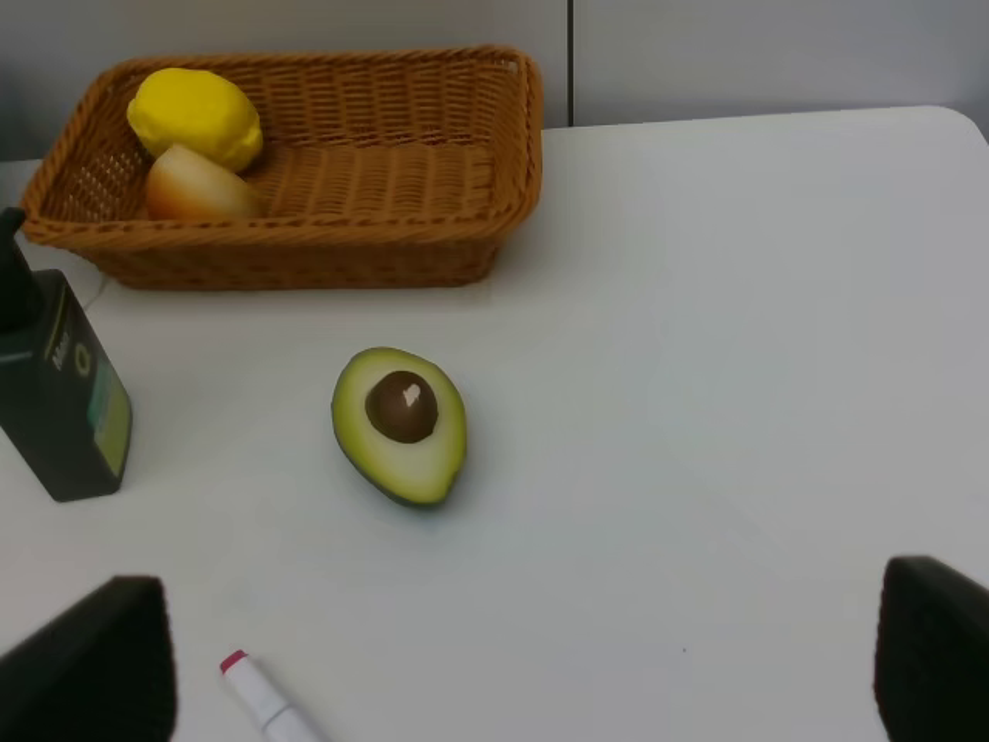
Operator: Suppose the bottle at (64, 398) and the halved avocado swapped positions. From the camera's view, which side of the bottle at (64, 398) would the halved avocado sit on, right or left? Answer in JSON.
Robot: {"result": "left"}
Operator: If you cropped inward from the left edge of this photo, which would be cut off first, the halved avocado or the bottle at (64, 398)? Answer in JSON.
Robot: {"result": "the bottle"}
